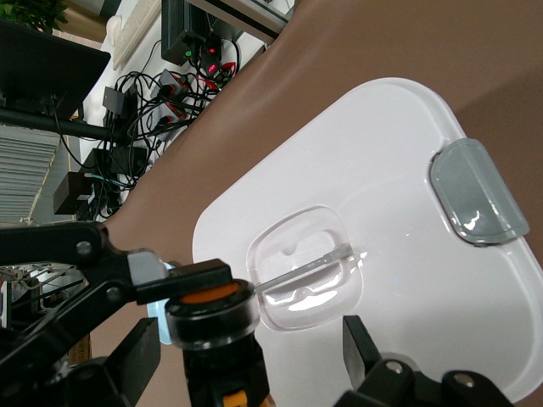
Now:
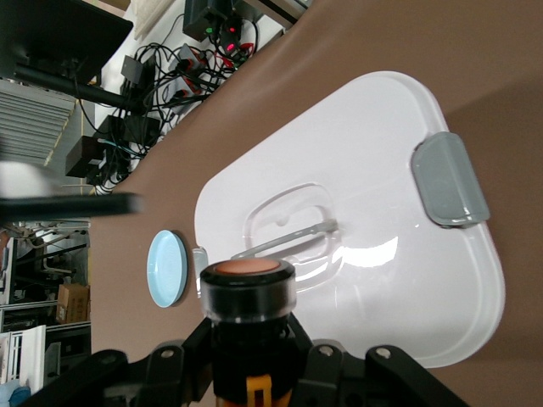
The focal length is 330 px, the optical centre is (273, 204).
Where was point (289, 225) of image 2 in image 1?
[297, 254]
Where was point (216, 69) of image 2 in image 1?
[200, 92]
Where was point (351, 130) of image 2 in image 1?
[356, 144]
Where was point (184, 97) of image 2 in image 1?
[169, 124]
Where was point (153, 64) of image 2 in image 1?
[134, 92]
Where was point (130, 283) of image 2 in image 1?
[130, 320]
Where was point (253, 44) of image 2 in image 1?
[235, 63]
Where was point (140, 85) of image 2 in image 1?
[123, 115]
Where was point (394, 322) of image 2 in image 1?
[432, 358]
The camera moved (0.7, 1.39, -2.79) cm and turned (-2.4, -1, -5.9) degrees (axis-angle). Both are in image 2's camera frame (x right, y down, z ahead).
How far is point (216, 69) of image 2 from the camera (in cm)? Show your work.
Match in image 1: (200, 92)
Lens distortion: small
Without the rotation = (200, 92) rotated by (2.4, 1, 5.9) degrees = (218, 70)
Disparity in x = 218 - 216 = 2 px, too small to triangulate
Estimated depth ≈ 73.9 cm
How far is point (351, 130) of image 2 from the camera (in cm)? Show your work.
Match in image 1: (356, 144)
Lens distortion: small
Without the rotation = (356, 144) rotated by (2.4, 1, 5.9) degrees = (369, 139)
Disparity in x = 369 - 351 = 18 px
Pixels from centre = 369 - 273 = 96 px
Depth = (focal length · move right - pixels from centre · move ahead) / disparity = (330 · 0.7 - 96 · (-2.79)) / 18 = (231 - (-267.84)) / 18 = 498.84 / 18 = 27.7 cm
